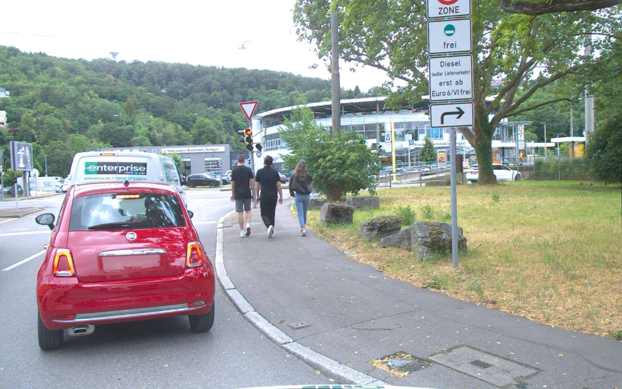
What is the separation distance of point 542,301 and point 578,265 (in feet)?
5.75

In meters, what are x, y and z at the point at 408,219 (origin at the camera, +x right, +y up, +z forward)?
(2.21, -0.63, 12.46)

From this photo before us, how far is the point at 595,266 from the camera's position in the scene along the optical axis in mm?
6844

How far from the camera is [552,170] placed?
34678 millimetres

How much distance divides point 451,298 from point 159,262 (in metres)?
3.34

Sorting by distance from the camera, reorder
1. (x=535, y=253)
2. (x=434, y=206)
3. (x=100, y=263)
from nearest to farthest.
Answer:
(x=100, y=263)
(x=535, y=253)
(x=434, y=206)

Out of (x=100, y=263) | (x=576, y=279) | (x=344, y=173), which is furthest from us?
(x=344, y=173)

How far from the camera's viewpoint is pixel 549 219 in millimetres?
11674

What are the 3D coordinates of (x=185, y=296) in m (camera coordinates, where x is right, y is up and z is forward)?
(-1.21, -0.93, 4.85)

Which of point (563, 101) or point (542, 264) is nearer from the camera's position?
point (542, 264)

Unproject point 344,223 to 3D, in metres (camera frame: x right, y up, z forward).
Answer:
(0.68, -0.72, 12.32)

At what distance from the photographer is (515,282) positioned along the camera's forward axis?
6342 mm

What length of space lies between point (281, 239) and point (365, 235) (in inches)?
79.9

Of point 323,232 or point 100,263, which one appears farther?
point 323,232

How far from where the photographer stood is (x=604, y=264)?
6826mm

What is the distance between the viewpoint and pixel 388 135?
138 feet

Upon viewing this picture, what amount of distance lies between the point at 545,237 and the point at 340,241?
3810mm

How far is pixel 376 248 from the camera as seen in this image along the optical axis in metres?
9.50

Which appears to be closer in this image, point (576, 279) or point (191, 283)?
point (191, 283)

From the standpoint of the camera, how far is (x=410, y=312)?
565cm

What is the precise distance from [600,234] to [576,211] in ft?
14.8

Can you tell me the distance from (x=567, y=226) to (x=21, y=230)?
47.1ft

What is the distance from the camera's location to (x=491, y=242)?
926 cm
